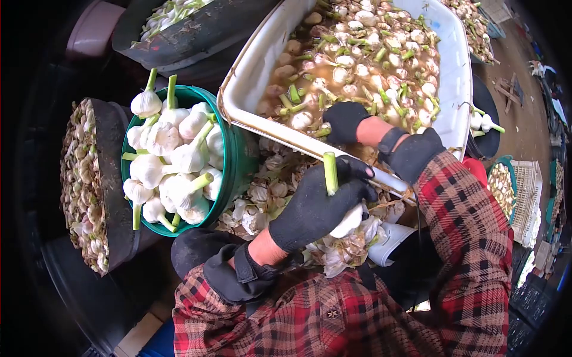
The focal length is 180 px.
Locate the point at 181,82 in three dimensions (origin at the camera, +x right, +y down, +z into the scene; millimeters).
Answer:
(-411, -359, 473)

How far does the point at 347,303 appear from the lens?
8.06 inches

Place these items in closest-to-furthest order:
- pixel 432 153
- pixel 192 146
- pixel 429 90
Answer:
pixel 432 153, pixel 192 146, pixel 429 90

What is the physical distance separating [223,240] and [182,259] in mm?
81

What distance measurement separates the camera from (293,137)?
0.278 meters

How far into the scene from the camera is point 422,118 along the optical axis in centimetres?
39.4

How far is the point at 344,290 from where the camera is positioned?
23.5 centimetres

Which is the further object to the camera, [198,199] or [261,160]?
[261,160]

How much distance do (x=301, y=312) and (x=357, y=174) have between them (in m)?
0.205

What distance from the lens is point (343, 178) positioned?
205mm

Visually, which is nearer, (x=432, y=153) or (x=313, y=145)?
(x=432, y=153)

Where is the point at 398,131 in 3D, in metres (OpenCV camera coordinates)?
(0.155, -0.082, 0.246)

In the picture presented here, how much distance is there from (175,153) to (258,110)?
22.5cm

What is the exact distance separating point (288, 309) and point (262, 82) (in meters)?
0.436

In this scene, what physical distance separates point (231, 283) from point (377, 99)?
0.473 metres

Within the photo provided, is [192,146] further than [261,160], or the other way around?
[261,160]

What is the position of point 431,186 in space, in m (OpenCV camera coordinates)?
(0.168, 0.003, 0.188)

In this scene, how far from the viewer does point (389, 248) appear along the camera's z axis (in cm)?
40.9

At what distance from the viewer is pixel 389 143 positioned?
0.244 meters

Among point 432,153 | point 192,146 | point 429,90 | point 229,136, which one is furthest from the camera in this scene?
point 429,90

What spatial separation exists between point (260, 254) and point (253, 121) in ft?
0.663

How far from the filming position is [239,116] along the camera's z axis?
276mm

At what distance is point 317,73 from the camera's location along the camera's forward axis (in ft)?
1.302
